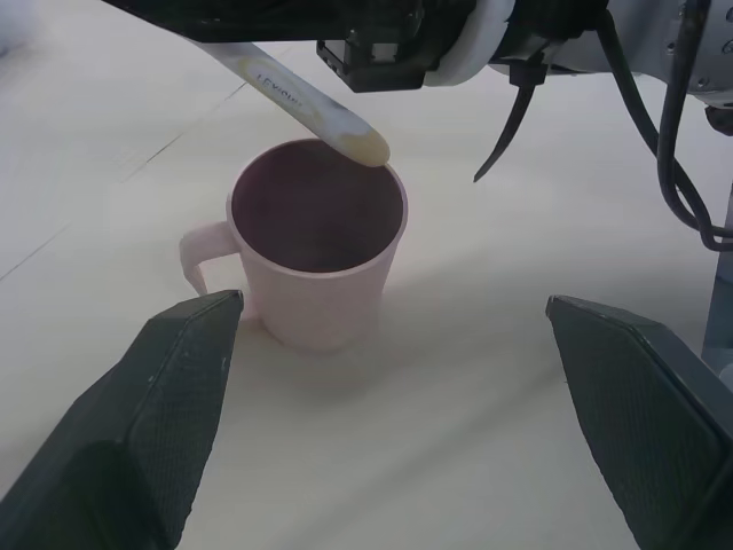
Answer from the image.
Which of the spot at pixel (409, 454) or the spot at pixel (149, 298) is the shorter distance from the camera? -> the spot at pixel (409, 454)
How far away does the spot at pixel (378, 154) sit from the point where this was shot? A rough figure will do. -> 16 cm
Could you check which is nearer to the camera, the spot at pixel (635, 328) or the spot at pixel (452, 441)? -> the spot at pixel (635, 328)
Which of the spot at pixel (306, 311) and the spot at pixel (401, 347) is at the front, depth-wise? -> the spot at pixel (306, 311)
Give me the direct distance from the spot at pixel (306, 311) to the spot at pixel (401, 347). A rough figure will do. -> 7 cm
